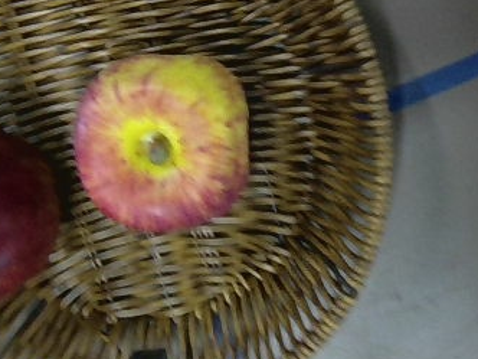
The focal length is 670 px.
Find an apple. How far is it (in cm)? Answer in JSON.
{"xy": [161, 142], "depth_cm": 23.5}
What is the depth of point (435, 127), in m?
0.293
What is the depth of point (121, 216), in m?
0.240
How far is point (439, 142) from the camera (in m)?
0.294
